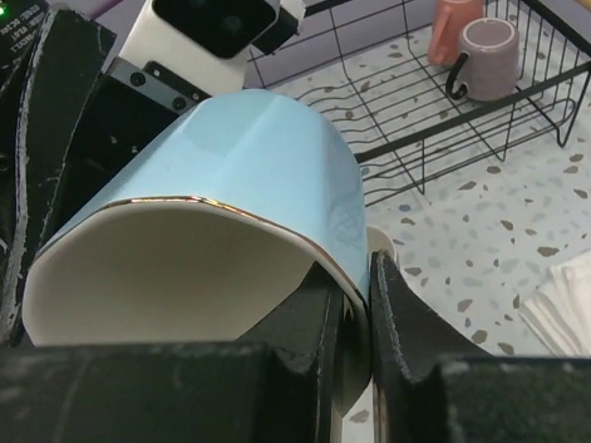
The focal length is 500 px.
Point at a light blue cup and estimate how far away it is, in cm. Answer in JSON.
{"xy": [211, 193], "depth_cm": 10.4}
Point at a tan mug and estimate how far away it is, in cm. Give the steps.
Position in the image: (484, 68)
Opposite edges: (458, 57), (517, 61)
Size in the image = sqrt((517 - 458)^2 + (61 - 57)^2) = 59 px
Physical size: about 8.5 cm
Distance from the camera = focal length * physical size / size in the image = 500 * 8.5 / 59 = 72.0 cm
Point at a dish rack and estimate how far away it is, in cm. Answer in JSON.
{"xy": [356, 64], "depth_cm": 86.0}
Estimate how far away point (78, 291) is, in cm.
12.3
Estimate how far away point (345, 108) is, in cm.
79.6
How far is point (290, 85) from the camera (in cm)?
85.3
